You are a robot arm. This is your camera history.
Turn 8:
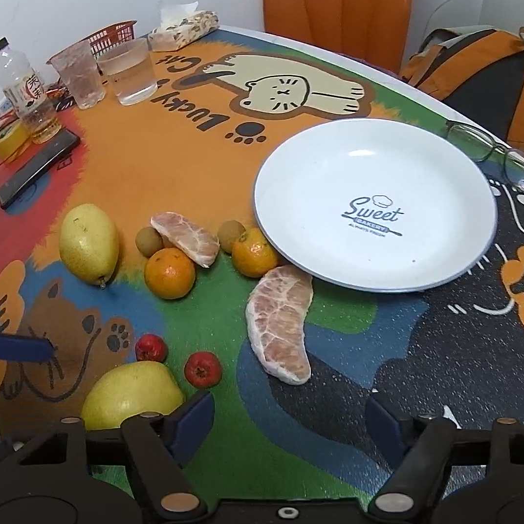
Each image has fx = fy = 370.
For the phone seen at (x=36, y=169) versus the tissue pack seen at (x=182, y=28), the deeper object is the tissue pack.
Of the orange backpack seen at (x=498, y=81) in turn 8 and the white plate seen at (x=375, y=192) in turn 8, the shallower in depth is the white plate.
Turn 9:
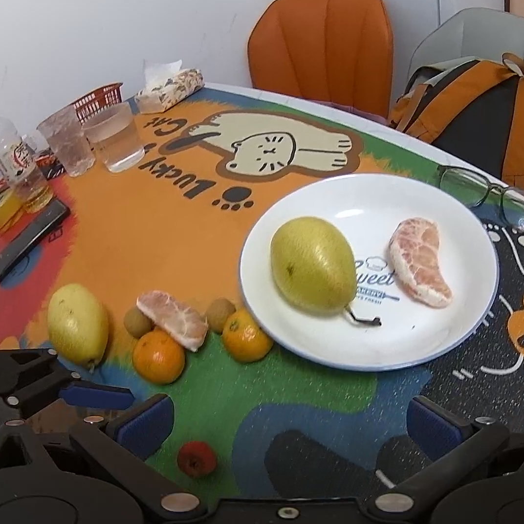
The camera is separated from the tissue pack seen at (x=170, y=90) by 645 millimetres.
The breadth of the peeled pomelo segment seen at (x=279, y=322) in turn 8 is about 42 millimetres.
